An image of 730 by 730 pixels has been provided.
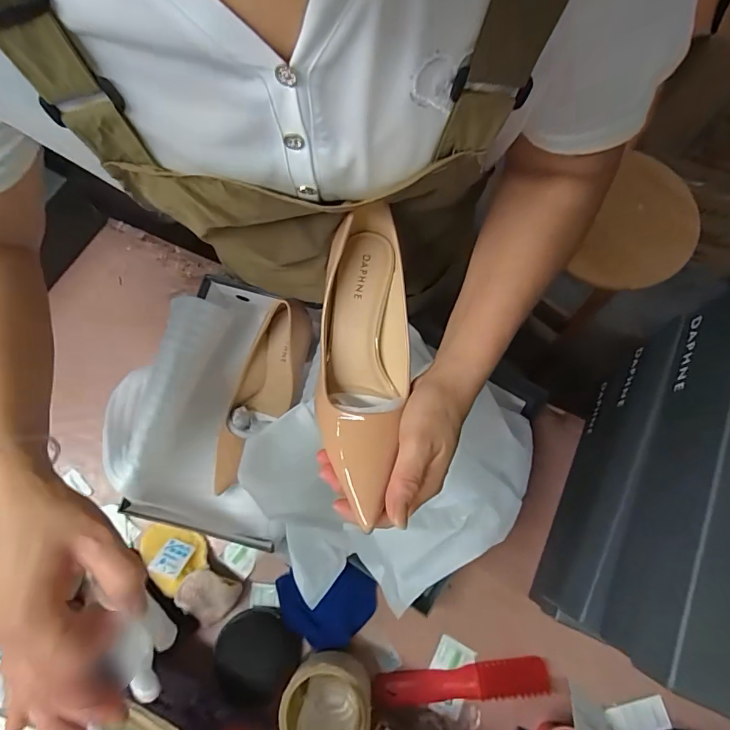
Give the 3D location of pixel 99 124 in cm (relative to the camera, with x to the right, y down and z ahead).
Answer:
(-14.6, -13.2, 24.3)

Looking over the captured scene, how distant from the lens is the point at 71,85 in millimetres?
223

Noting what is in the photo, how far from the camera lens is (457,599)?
1.772 ft

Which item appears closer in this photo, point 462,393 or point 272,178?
point 272,178

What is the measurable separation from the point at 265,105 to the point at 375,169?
0.237ft

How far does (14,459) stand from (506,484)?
0.414 m

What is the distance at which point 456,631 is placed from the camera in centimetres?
52.4

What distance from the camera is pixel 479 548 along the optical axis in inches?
18.01

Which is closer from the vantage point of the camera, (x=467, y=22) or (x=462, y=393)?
(x=467, y=22)

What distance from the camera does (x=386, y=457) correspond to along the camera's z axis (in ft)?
1.051

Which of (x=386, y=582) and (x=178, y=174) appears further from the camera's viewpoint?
(x=386, y=582)

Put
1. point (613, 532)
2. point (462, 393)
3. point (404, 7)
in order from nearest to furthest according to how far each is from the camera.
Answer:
point (404, 7) → point (462, 393) → point (613, 532)

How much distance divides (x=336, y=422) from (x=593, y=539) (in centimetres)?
25.4

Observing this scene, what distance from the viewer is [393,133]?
0.251m

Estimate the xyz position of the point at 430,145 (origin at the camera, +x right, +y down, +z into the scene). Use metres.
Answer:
(0.039, -0.130, 0.263)

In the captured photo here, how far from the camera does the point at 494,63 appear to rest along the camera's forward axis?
214 millimetres

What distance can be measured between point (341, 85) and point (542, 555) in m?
0.547

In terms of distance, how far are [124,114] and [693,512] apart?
0.430 metres

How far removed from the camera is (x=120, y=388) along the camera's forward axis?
1.825 ft

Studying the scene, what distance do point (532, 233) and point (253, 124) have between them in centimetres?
21.6

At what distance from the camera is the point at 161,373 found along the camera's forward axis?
1.696 feet

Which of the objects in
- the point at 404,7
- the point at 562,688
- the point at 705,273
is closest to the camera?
the point at 404,7

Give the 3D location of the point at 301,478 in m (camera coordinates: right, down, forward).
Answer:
(-0.066, 0.119, 0.463)
